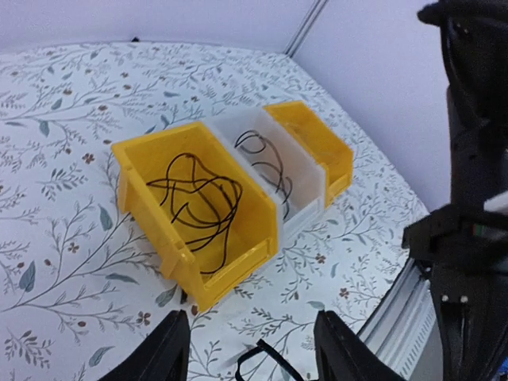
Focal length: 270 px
Prompt: Using camera axes x forward, y right, z down, what displacement in centimetres would take the gripper's fingertips to the black coil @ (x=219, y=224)?
Response: (22.7, -3.9, -0.7)

